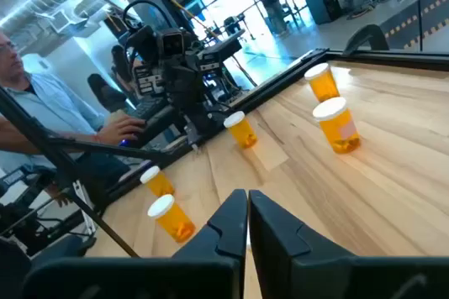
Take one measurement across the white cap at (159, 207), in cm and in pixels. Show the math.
Actual size ≈ 4.3 cm
Edge pixels: (151, 216), (171, 196)
Size in the image = √((171 − 151)² + (216 − 196)²) = 28 px
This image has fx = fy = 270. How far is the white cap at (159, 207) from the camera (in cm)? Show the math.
Distance = focal length × actual size ÷ size in the image = 270 × 4.3 ÷ 28 = 41.5 cm
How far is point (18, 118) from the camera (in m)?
0.649
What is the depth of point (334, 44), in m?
3.736
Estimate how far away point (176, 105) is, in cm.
69.5
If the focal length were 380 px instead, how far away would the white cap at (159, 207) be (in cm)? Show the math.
Distance = focal length × actual size ÷ size in the image = 380 × 4.3 ÷ 28 = 58.4 cm
